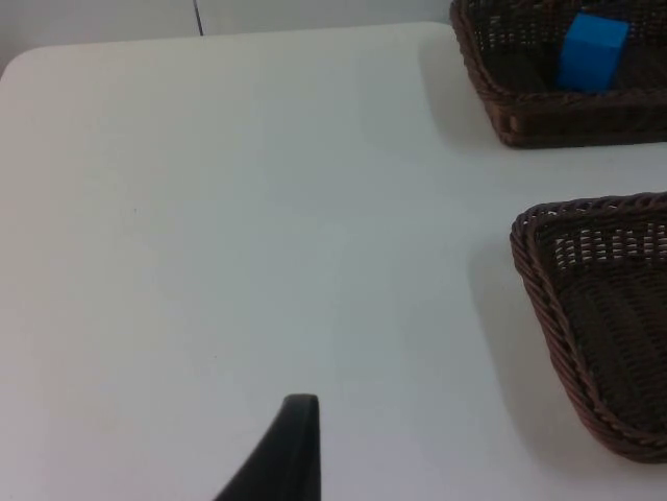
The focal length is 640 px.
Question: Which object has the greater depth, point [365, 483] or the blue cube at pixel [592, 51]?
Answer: The blue cube at pixel [592, 51].

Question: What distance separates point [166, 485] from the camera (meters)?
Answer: 0.398 meters.

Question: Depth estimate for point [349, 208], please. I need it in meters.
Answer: 0.553 meters.

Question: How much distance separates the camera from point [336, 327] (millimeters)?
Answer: 473 millimeters.

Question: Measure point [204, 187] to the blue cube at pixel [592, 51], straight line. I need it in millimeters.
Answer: 371 millimeters.

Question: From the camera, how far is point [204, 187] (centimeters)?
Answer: 57.3 centimeters.

